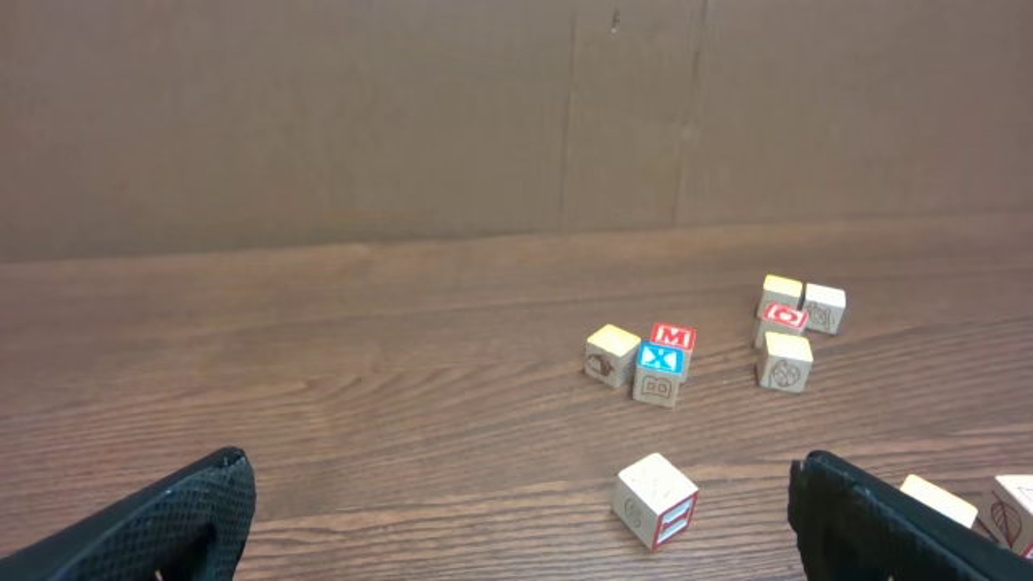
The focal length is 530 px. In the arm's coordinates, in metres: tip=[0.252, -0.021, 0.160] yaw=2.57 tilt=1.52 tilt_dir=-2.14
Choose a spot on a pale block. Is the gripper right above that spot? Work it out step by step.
Pale block: at (654, 493)
Spot straight below the gripper: below the image
Offset right in the image ≈ 0.073 m
Offset up in the image ≈ 0.118 m
Image right, in the arm's axes = (cos(yaw), sin(yaw)) = (cos(2.57), sin(2.57)) = (-0.841, 0.541)
Image up, in the arm's axes = (-sin(yaw), cos(yaw)) = (-0.541, -0.841)
Move = offset right × image right + offset up × image up = 0.073 × (-0.841, 0.541) + 0.118 × (-0.541, -0.841) = (-0.125, -0.060) m
Target = tip + move = (0.252, -0.021) + (-0.125, -0.060) = (0.127, -0.081) m
Length of the move = √((-0.125)² + (-0.060)²) = 0.139 m
Lined up (within 0.02 m)? 0.139 ≥ 0.02, so no
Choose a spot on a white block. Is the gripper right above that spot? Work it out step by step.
White block: at (823, 297)
Spot straight below the gripper: below the image
Offset right in the image ≈ 0.263 m
Offset up in the image ≈ 0.321 m
Image right, in the arm's axes = (cos(yaw), sin(yaw)) = (cos(2.57), sin(2.57)) = (-0.841, 0.541)
Image up, in the arm's axes = (-sin(yaw), cos(yaw)) = (-0.541, -0.841)
Move = offset right × image right + offset up × image up = 0.263 × (-0.841, 0.541) + 0.321 × (-0.541, -0.841) = (-0.395, -0.128) m
Target = tip + move = (0.252, -0.021) + (-0.395, -0.128) = (-0.143, -0.149) m
Length of the move = √((-0.395)² + (-0.128)²) = 0.415 m
Lined up (within 0.02 m)? 0.415 ≥ 0.02, so no
